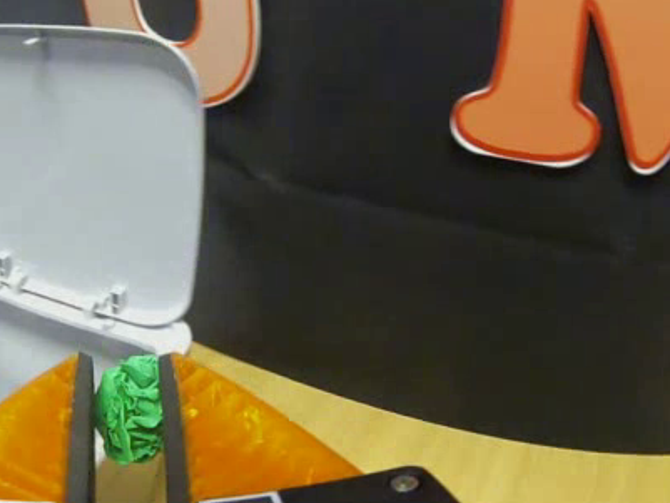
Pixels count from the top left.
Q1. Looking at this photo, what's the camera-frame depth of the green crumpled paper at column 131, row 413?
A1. Roughly 129 mm.

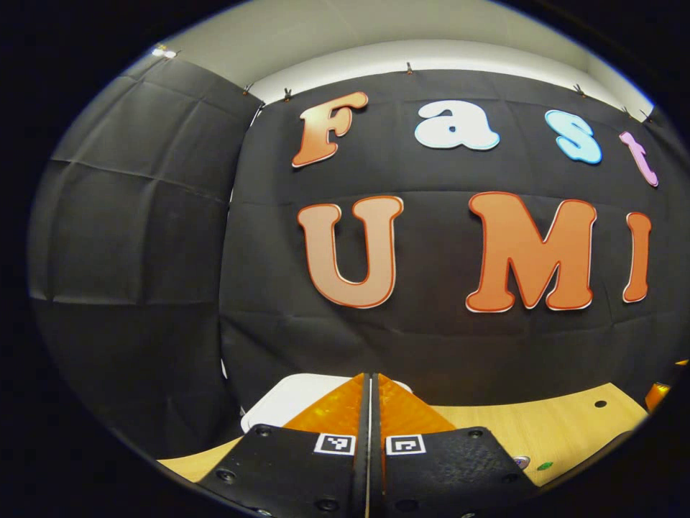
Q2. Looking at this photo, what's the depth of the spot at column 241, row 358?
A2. Roughly 754 mm.

